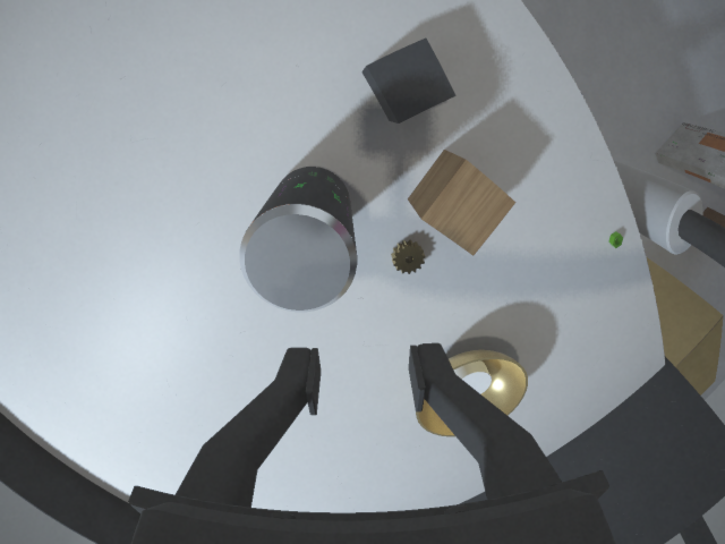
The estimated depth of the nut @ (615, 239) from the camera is 31.8 centimetres.
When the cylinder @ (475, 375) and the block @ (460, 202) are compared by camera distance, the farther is the cylinder.
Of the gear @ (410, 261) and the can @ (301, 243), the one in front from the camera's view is the can.
